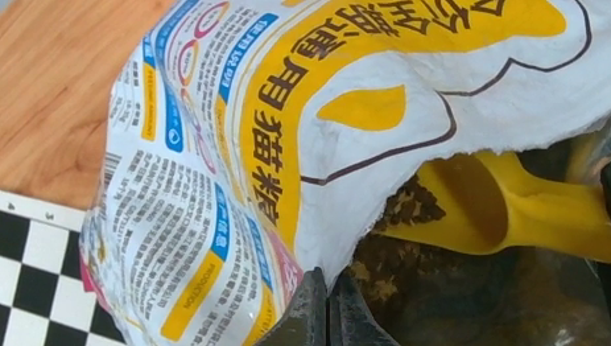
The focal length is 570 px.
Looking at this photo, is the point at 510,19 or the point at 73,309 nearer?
the point at 510,19

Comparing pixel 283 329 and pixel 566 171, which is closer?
pixel 283 329

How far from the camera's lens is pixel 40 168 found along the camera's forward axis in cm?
48.0

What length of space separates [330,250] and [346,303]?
0.021m

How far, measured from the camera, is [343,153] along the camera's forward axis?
14.2 centimetres

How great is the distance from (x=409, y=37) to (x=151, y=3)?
1.170ft

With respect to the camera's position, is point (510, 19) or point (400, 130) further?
point (510, 19)

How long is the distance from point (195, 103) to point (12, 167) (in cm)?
35.6

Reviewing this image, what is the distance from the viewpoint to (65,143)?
0.477m

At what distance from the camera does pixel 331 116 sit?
0.487 feet

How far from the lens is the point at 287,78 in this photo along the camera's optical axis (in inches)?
6.46

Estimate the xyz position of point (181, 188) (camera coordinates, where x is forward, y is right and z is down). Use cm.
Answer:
(22.7, -4.8, 0.6)

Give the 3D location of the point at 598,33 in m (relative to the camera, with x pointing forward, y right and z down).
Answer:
(0.168, 0.087, -0.041)

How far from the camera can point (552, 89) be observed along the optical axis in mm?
158

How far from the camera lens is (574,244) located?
0.211 meters

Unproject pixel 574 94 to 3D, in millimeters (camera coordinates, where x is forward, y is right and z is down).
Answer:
(158, 75, -22)

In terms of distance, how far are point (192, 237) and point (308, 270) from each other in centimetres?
9.0

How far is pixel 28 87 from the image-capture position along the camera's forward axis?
492 mm

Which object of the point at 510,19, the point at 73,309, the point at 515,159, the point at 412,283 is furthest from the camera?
the point at 73,309

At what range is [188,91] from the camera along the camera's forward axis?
0.202 meters

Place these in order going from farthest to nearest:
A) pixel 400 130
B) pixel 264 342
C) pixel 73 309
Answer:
pixel 73 309, pixel 400 130, pixel 264 342

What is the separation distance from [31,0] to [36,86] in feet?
0.243

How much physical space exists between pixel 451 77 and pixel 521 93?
0.066ft
